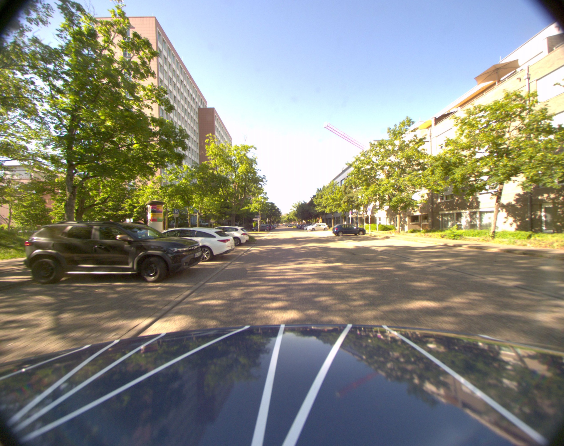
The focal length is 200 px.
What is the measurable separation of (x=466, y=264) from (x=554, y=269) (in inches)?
80.6

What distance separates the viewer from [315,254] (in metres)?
10.6

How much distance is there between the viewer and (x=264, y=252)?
39.5 ft

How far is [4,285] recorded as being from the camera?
17.3ft

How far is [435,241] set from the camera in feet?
45.9

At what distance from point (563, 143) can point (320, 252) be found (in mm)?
13049

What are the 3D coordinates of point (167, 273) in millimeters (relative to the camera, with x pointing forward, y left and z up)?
(5235, 3066, -1264)

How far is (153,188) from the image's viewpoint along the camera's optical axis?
2505 cm

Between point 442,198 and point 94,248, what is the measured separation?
28.8 metres

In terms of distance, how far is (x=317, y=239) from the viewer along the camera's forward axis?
20.3m

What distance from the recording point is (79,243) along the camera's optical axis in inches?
221

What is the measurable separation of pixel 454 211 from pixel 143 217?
47908 millimetres

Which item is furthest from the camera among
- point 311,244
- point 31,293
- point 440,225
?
point 440,225

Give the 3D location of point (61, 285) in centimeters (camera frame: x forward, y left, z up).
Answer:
(551, 618, -168)

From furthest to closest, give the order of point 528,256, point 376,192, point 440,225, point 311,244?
point 440,225 > point 376,192 > point 311,244 > point 528,256

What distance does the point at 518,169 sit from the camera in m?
11.1

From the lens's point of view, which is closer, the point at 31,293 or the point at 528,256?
the point at 31,293

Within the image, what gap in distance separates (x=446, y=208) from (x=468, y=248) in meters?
13.6

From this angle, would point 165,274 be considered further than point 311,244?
No

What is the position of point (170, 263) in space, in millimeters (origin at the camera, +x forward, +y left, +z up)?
(5256, 2994, -1023)

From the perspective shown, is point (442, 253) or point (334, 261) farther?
point (442, 253)

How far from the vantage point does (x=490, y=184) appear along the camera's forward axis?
10847mm

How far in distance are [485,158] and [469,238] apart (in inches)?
250
